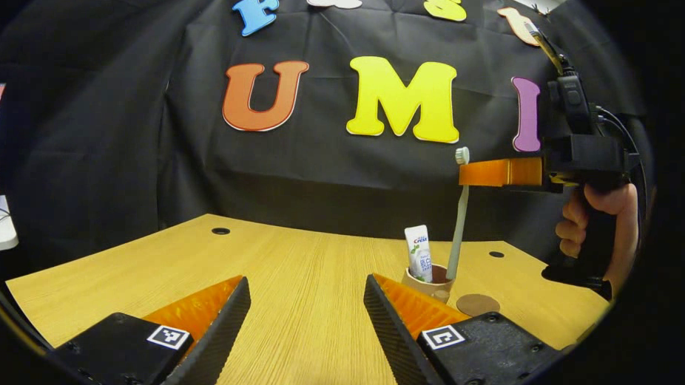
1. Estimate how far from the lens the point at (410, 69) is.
25 inches
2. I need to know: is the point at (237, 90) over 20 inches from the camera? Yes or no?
Yes
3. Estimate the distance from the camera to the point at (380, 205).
27 inches
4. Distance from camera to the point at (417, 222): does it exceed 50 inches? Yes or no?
No
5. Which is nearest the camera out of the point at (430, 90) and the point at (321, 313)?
The point at (321, 313)
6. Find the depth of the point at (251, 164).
27 inches
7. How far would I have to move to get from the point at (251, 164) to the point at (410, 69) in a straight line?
24 inches
